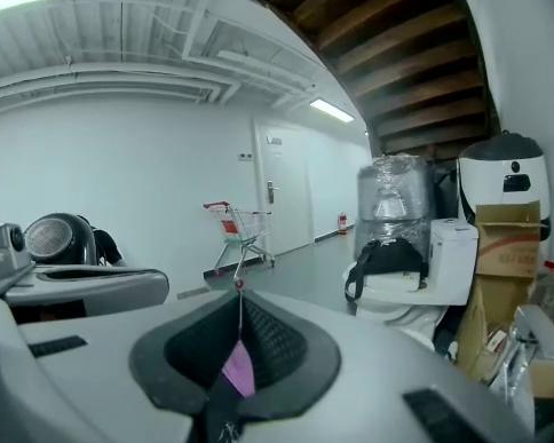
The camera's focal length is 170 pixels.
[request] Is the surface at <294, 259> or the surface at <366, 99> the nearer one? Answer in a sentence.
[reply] Out of the surface at <294, 259> and the surface at <366, 99>, closest to the camera is the surface at <366, 99>.
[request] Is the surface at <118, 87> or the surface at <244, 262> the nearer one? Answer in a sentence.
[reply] Out of the surface at <118, 87> and the surface at <244, 262>, closest to the camera is the surface at <118, 87>.
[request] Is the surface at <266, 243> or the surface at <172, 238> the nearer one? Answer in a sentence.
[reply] Out of the surface at <266, 243> and the surface at <172, 238>, closest to the camera is the surface at <172, 238>.
